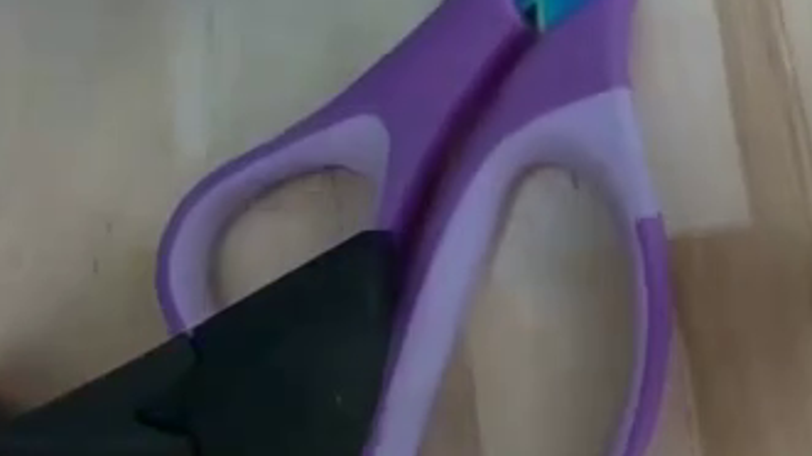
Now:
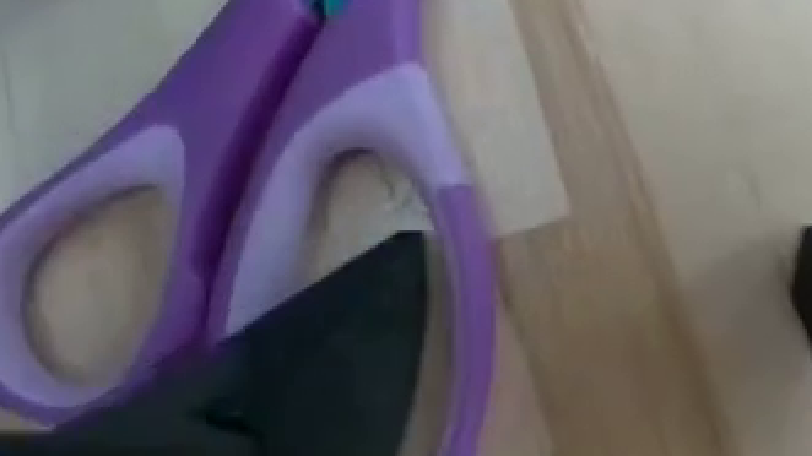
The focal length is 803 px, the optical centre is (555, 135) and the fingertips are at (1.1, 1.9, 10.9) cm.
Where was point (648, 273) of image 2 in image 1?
out of view
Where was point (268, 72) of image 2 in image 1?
[477, 76]
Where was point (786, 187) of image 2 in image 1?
out of view
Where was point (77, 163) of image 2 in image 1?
[279, 141]
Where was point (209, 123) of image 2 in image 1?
[415, 117]
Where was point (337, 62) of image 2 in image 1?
[547, 78]
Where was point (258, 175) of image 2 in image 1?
[460, 175]
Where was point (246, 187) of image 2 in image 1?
[444, 179]
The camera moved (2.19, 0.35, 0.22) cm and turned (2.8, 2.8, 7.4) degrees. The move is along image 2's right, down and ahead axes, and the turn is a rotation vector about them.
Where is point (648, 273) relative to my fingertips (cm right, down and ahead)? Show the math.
Match in image 1: out of view, so can't triangulate
Estimated depth ~ 11.2 cm
Right of the camera = (x - centre x) * depth / focal length = (648 - 555) * 11.2 / 803 = 1.3 cm
Down from the camera = (y - centre y) * depth / focal length = (273 - 135) * 11.2 / 803 = 1.9 cm
Offset = (right, down, depth) - fingertips = (1.3, 1.9, 11.2) - (1.1, 1.9, 10.9) = (0.2, 0.0, 0.3) cm
Between the fingers? yes
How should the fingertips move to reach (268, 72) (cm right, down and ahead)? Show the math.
Match in image 1: (477, 76)
Lens distortion: small
Corrected for the turn = (477, 76) rotated by (-2.8, -2.8, -7.4) degrees = (433, 128)
Shift in x = 433 - 268 = 165 px
Pixels from centre = 433 - 555 = -122 px
Depth = (focal length * move right - pixels from centre * move ahead) / shift = (803 * 2.19 - (-122) * 0.22) / 165 = (1758.57 - (-26.84)) / 165 = 1785.41 / 165 = 10.8 cm
Right of the camera = (x - centre x) * depth / focal length = (268 - 555) * 10.8 / 803 = -3.9 cm
Down from the camera = (y - centre y) * depth / focal length = (72 - 135) * 10.8 / 803 = -0.8 cm
Offset = (right, down, depth) - fingertips = (-3.9, -0.8, 10.8) - (1.1, 1.9, 10.9) = (-5.0, -2.7, -0.1) cm
Between the fingers? no
